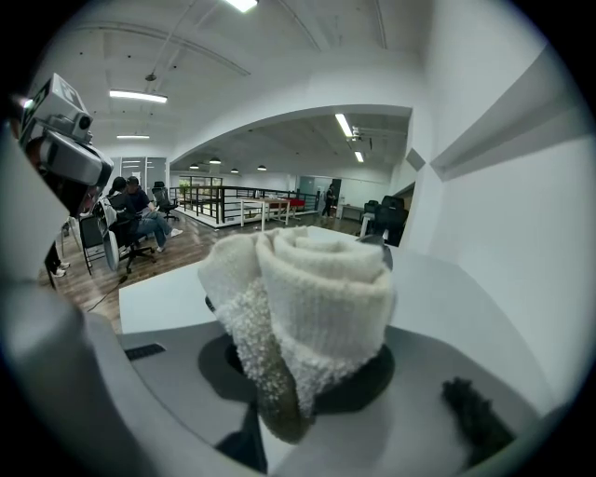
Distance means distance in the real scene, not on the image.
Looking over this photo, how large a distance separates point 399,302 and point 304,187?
5.409 m

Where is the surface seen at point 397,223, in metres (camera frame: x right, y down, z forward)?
(1.439, -0.269, 1.834)

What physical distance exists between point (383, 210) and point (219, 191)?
11.764 ft

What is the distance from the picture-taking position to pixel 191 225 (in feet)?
9.994

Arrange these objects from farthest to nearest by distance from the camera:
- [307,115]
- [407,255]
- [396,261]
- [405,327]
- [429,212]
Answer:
[307,115], [429,212], [407,255], [396,261], [405,327]

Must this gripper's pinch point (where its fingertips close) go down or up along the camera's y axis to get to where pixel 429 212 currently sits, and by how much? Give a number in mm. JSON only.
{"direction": "up", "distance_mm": 319}

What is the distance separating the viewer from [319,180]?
16.503ft

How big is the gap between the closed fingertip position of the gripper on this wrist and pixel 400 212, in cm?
226.3

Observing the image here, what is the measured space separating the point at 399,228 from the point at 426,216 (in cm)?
90.4

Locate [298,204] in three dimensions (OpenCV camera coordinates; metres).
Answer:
(-0.068, -1.222, 4.565)

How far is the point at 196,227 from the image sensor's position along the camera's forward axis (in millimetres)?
2958

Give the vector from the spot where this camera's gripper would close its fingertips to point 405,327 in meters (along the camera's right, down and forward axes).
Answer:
(0.215, 0.119, 0.106)

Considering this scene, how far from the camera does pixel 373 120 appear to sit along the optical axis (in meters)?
2.683

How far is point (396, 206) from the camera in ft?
5.821

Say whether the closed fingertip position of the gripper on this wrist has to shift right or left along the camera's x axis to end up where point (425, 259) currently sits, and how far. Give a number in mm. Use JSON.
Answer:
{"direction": "right", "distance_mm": 672}

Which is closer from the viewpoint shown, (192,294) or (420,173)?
(192,294)

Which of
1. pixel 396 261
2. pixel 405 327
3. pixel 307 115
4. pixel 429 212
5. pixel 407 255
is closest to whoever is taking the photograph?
pixel 405 327

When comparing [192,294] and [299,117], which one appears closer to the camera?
[192,294]

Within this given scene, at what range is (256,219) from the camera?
4116 mm

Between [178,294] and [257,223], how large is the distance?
3.933 metres

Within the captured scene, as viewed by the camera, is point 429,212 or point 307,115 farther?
point 307,115

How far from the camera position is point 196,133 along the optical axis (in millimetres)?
2951

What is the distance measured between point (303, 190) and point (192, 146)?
13.418ft

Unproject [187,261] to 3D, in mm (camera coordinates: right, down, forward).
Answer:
(-1557, 278, 1614)

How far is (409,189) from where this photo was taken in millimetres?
2088

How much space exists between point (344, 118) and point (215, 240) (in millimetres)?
3807

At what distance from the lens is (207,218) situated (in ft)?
11.630
